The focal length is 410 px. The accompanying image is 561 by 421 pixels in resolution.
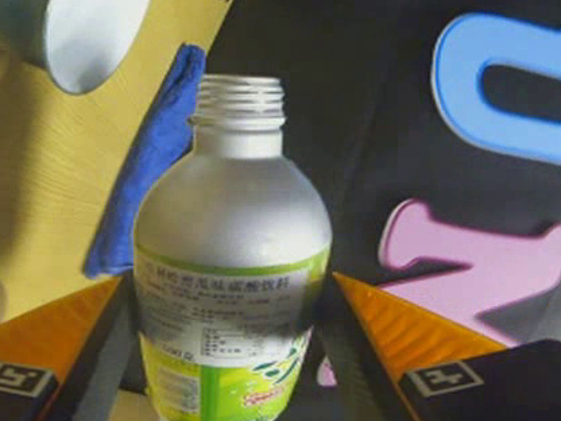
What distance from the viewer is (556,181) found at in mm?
539

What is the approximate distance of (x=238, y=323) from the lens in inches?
4.66

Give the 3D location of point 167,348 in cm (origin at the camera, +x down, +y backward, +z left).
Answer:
(5.5, -12.7, 3.6)

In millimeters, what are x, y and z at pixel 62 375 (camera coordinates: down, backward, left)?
(48, -80, 49)

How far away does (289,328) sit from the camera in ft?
0.42

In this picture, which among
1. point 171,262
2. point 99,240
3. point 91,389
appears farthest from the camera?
point 99,240

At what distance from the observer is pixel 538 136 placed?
0.55 metres

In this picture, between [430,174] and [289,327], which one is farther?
[430,174]

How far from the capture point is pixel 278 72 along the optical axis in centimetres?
60.0

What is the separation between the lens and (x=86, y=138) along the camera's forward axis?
29.5 centimetres

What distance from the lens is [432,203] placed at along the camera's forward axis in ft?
1.83

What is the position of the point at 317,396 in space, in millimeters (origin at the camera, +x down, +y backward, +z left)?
(300, -512, -61)

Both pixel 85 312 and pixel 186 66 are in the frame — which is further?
pixel 186 66

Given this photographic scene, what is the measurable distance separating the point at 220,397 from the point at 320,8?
0.67 meters

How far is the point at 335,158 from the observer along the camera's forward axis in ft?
1.88

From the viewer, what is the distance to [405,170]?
565mm

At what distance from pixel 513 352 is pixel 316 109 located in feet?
1.78

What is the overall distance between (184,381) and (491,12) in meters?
0.75

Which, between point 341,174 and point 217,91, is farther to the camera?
point 341,174

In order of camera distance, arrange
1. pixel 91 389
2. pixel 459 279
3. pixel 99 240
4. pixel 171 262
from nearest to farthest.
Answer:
pixel 91 389 < pixel 171 262 < pixel 99 240 < pixel 459 279

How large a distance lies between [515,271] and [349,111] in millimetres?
388

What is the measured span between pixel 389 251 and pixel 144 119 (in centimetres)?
37.1

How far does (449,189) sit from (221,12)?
0.48m
